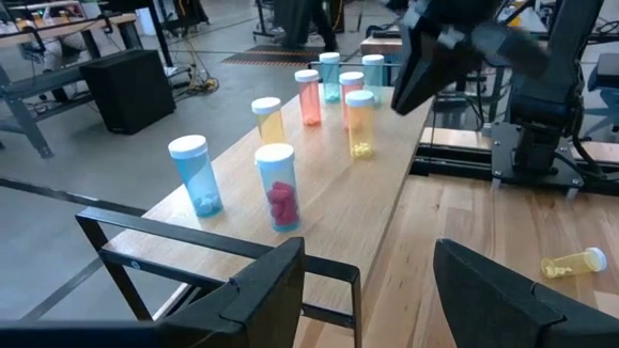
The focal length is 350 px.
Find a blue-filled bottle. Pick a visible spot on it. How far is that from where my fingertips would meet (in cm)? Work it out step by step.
Where the fingertips would meet: pixel (376, 255), depth: about 11.0 cm
Blue-filled bottle: pixel (188, 149), depth: about 24.3 cm
Ahead = object depth - fingertip depth = 24.3 - 11.0 = 13.3 cm
Right of the fingertips: about -12.0 cm
Down from the fingertips: about -5.1 cm
Distance = sqrt(ahead^2 + right^2 + down^2) = sqrt(13.3^2 + (-12.0)^2 + (-5.1)^2) = 18.6 cm
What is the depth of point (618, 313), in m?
0.34
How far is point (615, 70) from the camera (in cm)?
196.4
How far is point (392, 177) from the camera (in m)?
0.31
